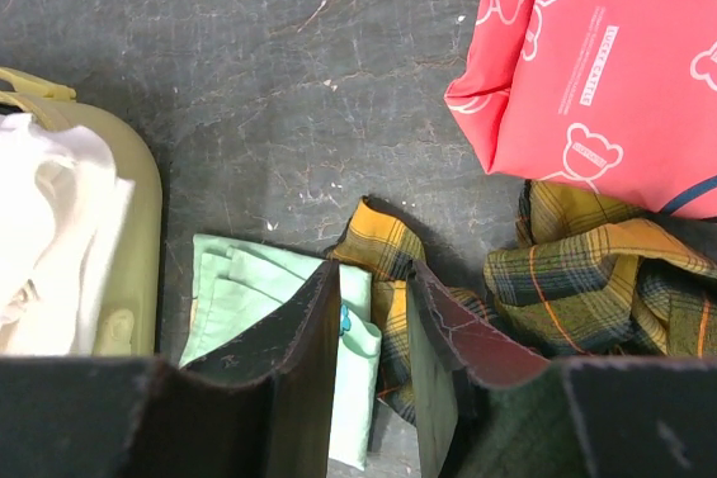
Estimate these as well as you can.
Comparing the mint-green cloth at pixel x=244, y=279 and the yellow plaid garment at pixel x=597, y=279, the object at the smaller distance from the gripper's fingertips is the yellow plaid garment.
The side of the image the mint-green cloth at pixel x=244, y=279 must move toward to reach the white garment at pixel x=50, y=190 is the left.
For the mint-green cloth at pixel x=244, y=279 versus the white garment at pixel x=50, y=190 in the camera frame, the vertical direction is down.
